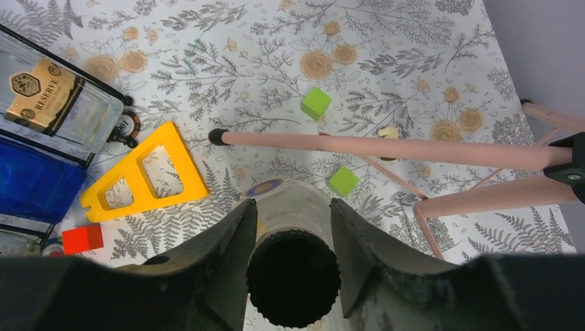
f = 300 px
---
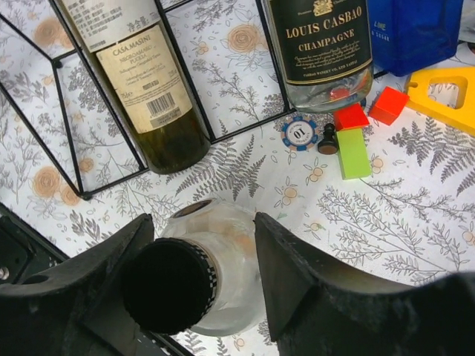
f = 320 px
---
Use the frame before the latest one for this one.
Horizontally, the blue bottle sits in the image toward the left.
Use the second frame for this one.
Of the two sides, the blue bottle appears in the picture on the right.
